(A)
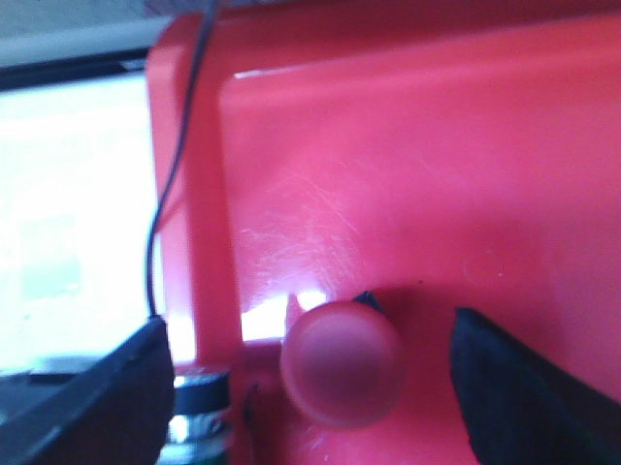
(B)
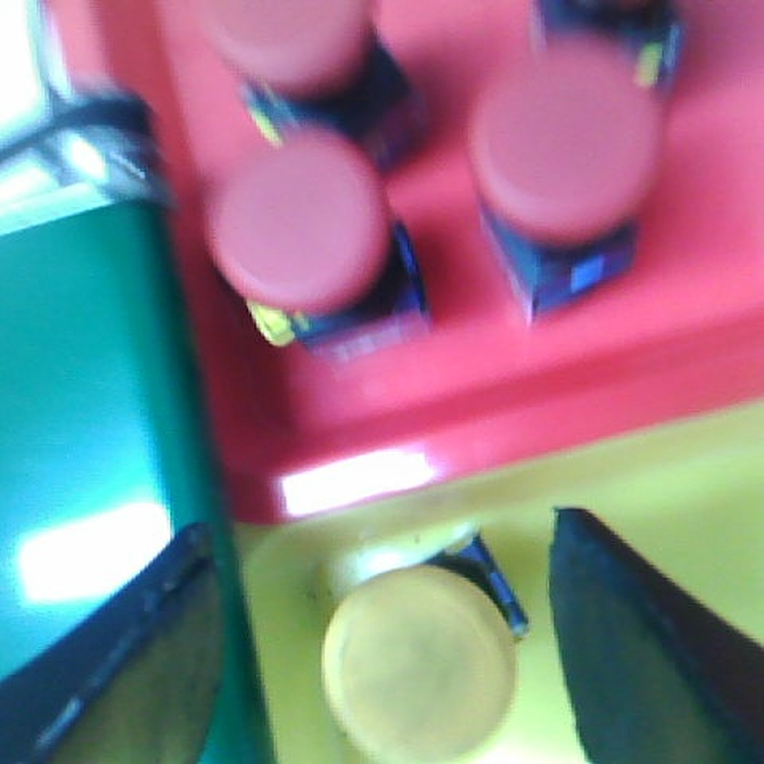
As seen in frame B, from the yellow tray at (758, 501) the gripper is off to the left.
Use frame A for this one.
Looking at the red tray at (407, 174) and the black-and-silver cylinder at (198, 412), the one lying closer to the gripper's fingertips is the black-and-silver cylinder.
